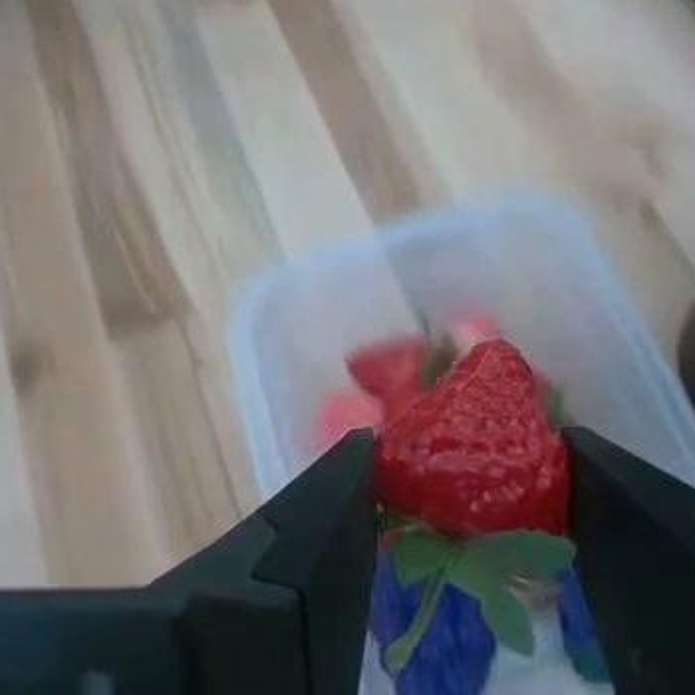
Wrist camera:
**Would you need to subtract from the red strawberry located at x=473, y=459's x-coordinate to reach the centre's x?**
Yes.

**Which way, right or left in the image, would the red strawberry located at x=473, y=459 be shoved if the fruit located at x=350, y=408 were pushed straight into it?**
Right.

